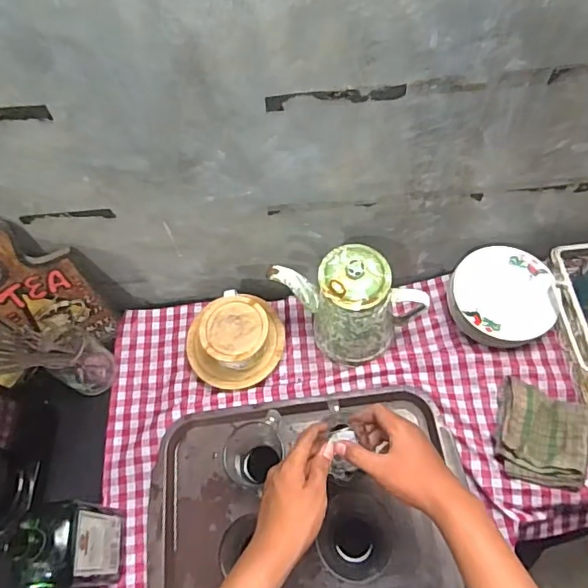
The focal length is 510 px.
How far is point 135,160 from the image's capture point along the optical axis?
0.60 m

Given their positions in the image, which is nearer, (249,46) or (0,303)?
(249,46)

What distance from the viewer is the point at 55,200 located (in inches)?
26.13

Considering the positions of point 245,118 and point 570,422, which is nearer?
point 245,118

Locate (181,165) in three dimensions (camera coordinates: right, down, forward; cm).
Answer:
(-13.6, -15.6, 60.4)

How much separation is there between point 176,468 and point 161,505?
5.2 centimetres

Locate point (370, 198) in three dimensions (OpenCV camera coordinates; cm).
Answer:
(10.4, -13.0, 68.3)

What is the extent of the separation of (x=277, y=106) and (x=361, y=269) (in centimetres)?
24.1

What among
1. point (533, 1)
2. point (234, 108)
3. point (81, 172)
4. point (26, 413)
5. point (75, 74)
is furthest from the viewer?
point (26, 413)

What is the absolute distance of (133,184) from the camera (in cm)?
63.5

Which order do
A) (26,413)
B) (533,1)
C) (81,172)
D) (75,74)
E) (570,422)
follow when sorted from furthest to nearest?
(26,413), (570,422), (81,172), (75,74), (533,1)

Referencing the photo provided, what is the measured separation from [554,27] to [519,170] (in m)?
0.22

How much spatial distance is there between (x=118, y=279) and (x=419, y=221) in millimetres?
501

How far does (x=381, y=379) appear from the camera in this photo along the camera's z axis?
0.81 metres

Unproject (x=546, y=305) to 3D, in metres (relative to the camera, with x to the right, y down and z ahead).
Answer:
(0.367, 0.016, 0.744)

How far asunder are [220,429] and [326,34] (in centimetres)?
57.6

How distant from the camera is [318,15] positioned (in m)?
0.43

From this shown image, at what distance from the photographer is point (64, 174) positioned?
0.61 meters

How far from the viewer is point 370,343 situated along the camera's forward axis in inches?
30.72

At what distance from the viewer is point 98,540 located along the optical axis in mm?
661

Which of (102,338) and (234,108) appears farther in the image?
(102,338)

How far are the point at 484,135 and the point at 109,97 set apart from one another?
1.389ft

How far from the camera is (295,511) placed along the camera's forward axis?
0.53 meters
